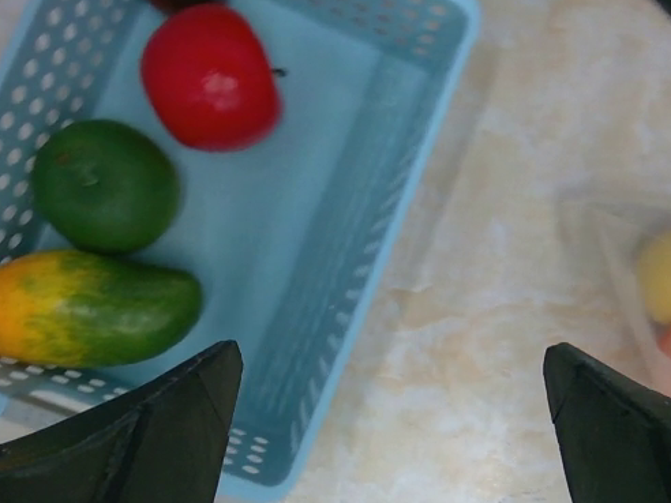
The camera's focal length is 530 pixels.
Hey, how wide's the dark red toy apple seen at [206, 68]? Roughly is fine.

About 0.07 m.

Which is the more distant of the basket seen at [284, 229] and the dark red toy apple seen at [206, 68]?

The basket.

Estimate the distance that separates the basket seen at [284, 229] and the dark red toy apple seen at [206, 68]. Roughly is fine.

About 0.11 m.

